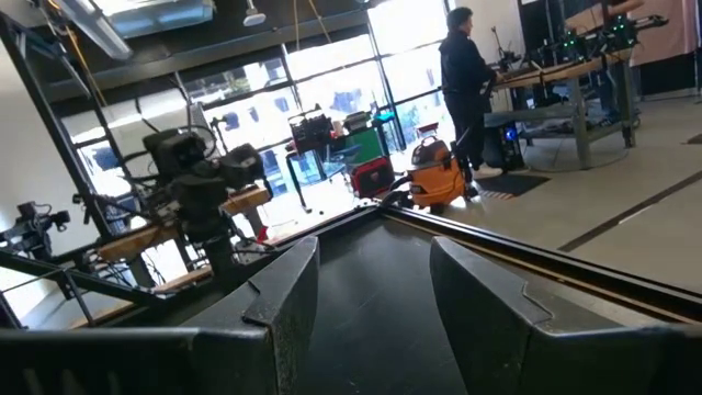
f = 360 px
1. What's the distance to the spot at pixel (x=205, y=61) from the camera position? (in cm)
It's about 407.4 centimeters away.
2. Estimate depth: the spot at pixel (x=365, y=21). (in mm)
Maybe 4639 millimeters.
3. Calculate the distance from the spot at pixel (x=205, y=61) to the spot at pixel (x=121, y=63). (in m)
Roughly 0.855 meters.
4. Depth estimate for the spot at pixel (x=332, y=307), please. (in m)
I'd say 0.482 meters.
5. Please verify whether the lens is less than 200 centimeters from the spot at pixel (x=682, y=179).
No.
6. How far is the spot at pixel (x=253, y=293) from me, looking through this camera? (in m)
It's 0.070 meters away.
